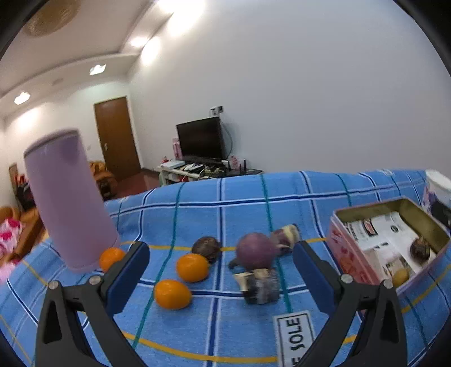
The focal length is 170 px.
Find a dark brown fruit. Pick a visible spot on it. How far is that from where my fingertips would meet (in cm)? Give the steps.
Where the fingertips would meet: pixel (220, 238), depth ~ 13.1 cm
Dark brown fruit: pixel (207, 248), depth ~ 22.2 cm
Forward = object depth - fingertip depth = 22.2 - 13.1 = 9.1 cm
Right of the fingertips ~ -1.7 cm
Down from the fingertips ~ 3.9 cm
Distance = sqrt(forward**2 + right**2 + down**2) = sqrt(9.1**2 + (-1.7)**2 + 3.9**2) = 10.0 cm
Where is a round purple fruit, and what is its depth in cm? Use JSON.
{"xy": [255, 251], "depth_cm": 17.4}
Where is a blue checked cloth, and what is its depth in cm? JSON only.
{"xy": [225, 324], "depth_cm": 13.6}
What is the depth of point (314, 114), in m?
1.046
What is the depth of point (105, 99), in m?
3.080
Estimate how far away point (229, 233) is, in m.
0.264
